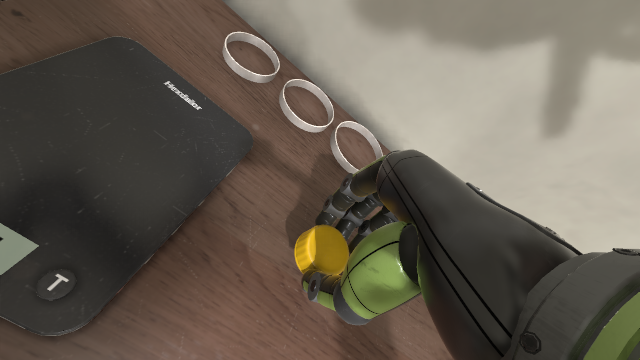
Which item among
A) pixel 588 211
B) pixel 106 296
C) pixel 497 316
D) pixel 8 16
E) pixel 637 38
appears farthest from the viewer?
pixel 588 211

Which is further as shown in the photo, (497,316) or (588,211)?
(588,211)

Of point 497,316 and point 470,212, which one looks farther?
point 470,212

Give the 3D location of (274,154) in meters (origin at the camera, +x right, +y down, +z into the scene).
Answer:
(-0.056, -0.031, 0.315)

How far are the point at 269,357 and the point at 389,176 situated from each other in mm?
198

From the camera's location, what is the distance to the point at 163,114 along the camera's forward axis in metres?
0.243

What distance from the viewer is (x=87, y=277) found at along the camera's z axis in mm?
168

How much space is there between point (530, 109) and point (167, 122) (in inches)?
16.79

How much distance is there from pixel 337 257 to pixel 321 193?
146 millimetres

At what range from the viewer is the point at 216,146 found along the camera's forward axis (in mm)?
258

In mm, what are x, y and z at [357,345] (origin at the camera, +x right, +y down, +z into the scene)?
(39, 173, 267)

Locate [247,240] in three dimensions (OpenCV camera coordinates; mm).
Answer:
(-72, 60, 253)

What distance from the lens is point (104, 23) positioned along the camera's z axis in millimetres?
270

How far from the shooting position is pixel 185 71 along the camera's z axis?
297 mm

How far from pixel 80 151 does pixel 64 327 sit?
122 mm

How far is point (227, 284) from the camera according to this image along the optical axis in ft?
0.744

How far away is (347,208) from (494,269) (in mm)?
126

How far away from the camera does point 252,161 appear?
0.294 metres

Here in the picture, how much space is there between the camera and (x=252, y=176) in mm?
286

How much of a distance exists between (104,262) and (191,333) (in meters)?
0.083

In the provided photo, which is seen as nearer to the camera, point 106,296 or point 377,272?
point 377,272

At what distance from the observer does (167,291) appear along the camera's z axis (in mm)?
202

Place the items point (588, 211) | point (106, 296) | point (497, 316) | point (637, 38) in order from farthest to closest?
point (588, 211) → point (637, 38) → point (106, 296) → point (497, 316)
